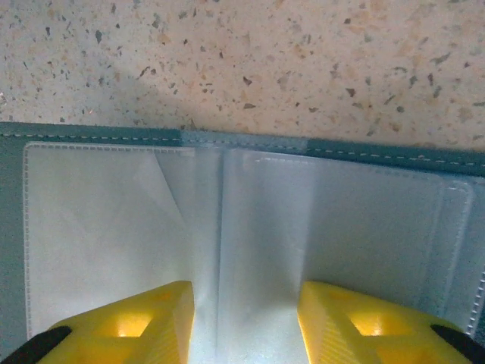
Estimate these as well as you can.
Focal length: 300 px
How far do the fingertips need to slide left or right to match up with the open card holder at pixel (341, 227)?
2.6 cm right, more or less.
